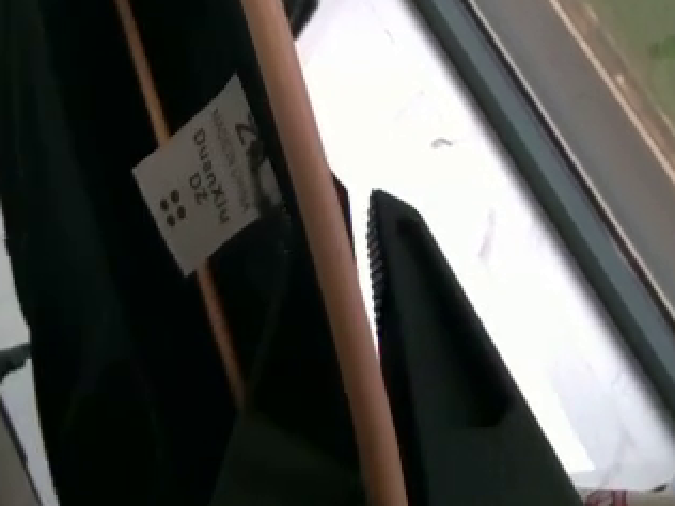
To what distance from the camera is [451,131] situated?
1.633 metres

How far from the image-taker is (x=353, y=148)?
1498 millimetres

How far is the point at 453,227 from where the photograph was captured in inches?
60.05

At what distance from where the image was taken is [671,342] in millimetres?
1523

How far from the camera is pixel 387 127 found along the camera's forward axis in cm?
156.2

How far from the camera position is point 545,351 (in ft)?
4.904

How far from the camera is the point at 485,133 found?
1668 millimetres

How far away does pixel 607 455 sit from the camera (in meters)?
1.452
